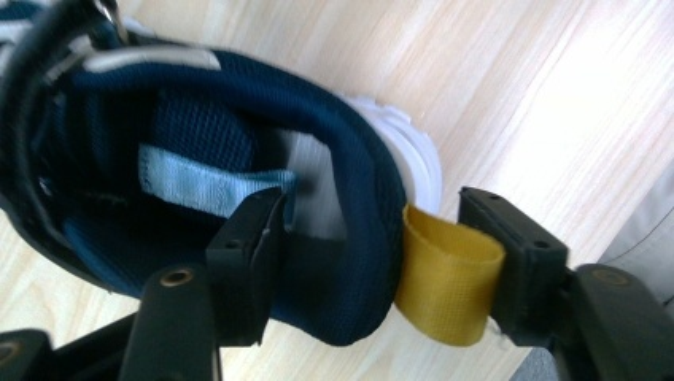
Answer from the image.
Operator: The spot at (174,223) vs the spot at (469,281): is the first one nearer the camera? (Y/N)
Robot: N
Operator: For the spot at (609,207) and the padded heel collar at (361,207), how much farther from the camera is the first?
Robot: 96 millimeters
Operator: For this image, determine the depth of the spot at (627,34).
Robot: 164 millimeters
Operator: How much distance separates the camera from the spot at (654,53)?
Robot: 166 millimeters
